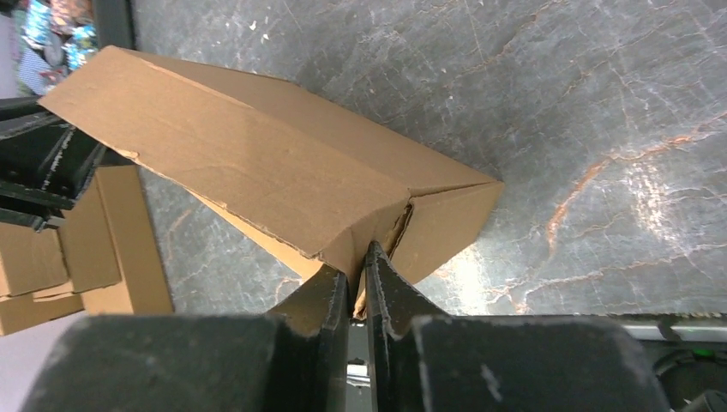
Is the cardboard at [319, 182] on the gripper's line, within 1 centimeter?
No.
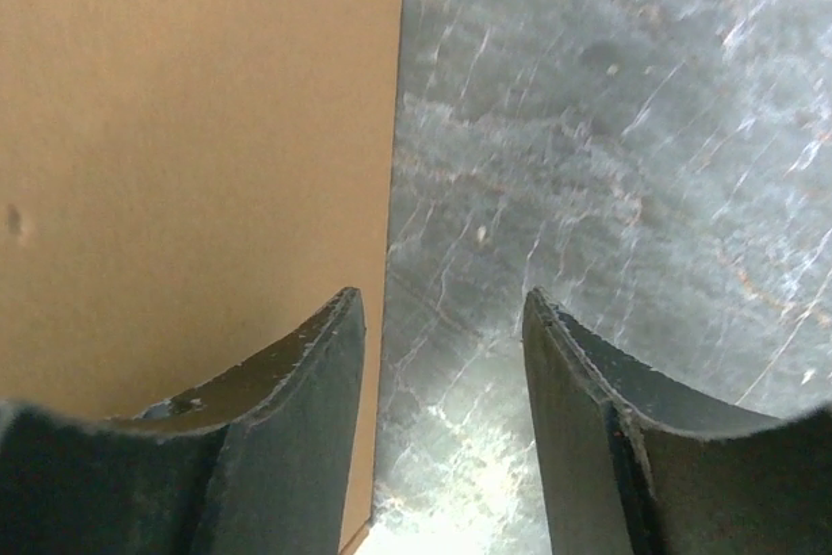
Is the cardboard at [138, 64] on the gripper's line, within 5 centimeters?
No.
